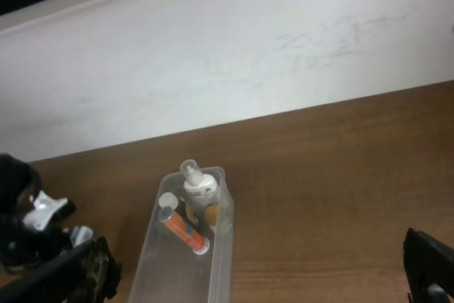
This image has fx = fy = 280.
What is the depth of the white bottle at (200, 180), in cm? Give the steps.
Actual size ≈ 5.5 cm
Endpoints: (186, 190), (210, 174)
Size in pixels = √((210 − 186)² + (190 − 174)²) = 29 px
Depth = focal length × actual size / size in pixels = 280 × 5.5 / 29 = 53.1 cm
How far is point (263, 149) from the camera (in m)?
0.68
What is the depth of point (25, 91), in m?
0.71
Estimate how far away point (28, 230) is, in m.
0.43
